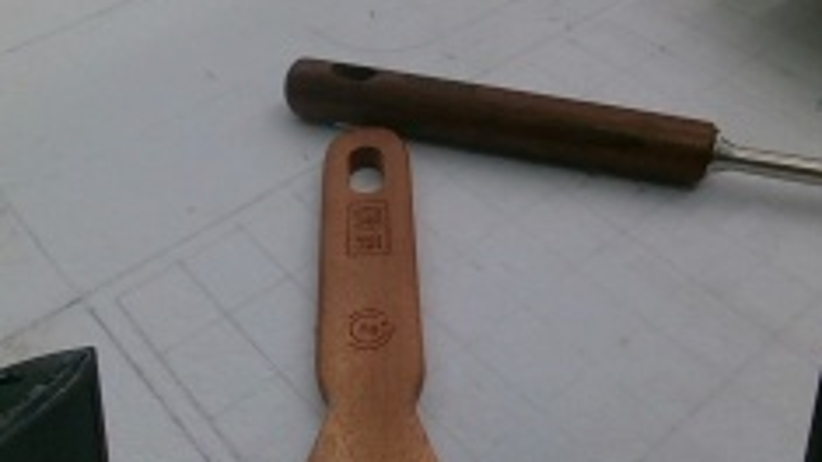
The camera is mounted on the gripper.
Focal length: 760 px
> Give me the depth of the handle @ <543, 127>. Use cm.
Roughly 21.7 centimetres.
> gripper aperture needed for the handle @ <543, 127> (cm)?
That'd be about 1.7 centimetres.
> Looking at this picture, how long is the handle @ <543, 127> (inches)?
I'd guess 5.0 inches.
